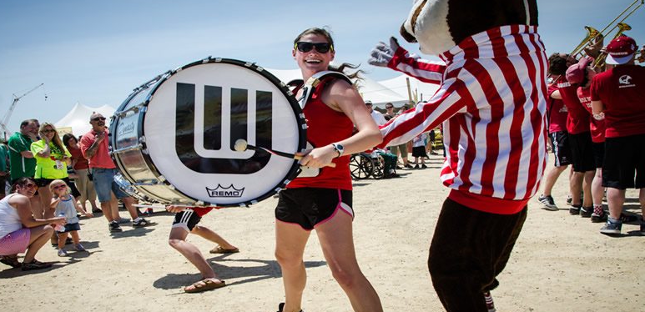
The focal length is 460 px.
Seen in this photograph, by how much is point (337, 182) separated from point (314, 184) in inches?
5.7

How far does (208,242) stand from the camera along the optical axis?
6286 mm

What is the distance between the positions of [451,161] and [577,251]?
10.4 ft

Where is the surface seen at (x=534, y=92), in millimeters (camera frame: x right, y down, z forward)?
(941, -284, 2075)

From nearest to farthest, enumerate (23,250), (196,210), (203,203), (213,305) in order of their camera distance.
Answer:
(203,203)
(213,305)
(196,210)
(23,250)

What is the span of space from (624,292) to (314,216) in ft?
8.34

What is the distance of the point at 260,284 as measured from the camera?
4.36 m

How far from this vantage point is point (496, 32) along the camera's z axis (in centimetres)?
206

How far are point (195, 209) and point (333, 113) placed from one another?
245 cm

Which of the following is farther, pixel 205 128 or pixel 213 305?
pixel 213 305

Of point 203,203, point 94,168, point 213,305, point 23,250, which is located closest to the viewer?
point 203,203

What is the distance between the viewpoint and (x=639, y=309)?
321 centimetres

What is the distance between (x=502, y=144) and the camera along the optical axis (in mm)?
2035

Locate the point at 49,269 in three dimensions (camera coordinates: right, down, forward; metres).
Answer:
(-3.30, 1.37, 5.42)

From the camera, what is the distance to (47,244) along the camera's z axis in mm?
6986

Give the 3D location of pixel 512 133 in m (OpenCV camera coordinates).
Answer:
(0.83, -0.10, 2.04)

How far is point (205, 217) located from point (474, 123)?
6.78 meters

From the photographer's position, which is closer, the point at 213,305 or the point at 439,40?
the point at 439,40

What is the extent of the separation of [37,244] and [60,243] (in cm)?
60

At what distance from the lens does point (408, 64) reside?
8.84 ft

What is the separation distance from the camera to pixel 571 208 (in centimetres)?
623

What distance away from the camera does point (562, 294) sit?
11.7 feet

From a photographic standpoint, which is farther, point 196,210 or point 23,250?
point 23,250
